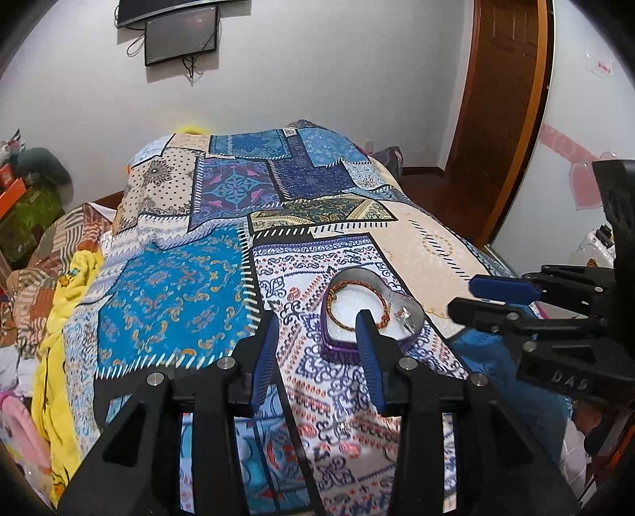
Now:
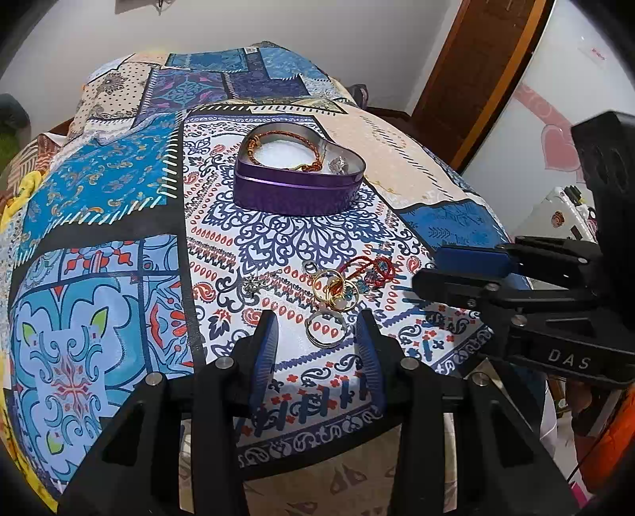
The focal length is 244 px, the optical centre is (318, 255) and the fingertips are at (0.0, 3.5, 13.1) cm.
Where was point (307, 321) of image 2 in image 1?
[384, 446]
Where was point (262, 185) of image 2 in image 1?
[346, 351]
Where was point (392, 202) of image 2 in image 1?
[444, 330]
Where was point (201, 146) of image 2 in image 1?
[276, 287]
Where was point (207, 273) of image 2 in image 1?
[307, 416]
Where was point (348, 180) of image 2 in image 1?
[412, 336]
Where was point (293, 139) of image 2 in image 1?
[363, 287]
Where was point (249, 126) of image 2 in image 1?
[315, 257]
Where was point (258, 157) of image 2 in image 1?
[336, 312]
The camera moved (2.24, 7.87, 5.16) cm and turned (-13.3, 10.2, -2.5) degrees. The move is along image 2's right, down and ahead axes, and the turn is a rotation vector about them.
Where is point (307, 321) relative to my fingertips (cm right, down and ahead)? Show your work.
Match in image 1: (384, 446)
Lens distortion: too large to triangulate
Depth ≈ 12.8 cm
Right of the camera = (x − centre x) × depth / focal length = (307 − 318) × 12.8 / 244 = -0.6 cm
Down from the camera = (y − centre y) × depth / focal length = (321 − 255) × 12.8 / 244 = 3.5 cm
Offset = (right, down, depth) − fingertips = (-0.6, 3.5, 12.8) − (0.0, 3.5, 13.1) = (-0.6, 0.0, -0.3) cm
Is that point where the fingertips would close? yes
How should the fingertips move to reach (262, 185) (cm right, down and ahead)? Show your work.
Match in image 1: (346, 351)
Lens distortion: too large to triangulate
Depth ≈ 14.9 cm
Right of the camera ≈ -3.6 cm
Down from the camera ≈ -4.5 cm
Offset = (right, down, depth) − fingertips = (-3.6, -4.5, 14.9) − (0.0, 3.5, 13.1) = (-3.6, -8.0, 1.8) cm
Is that point where the fingertips would close? no
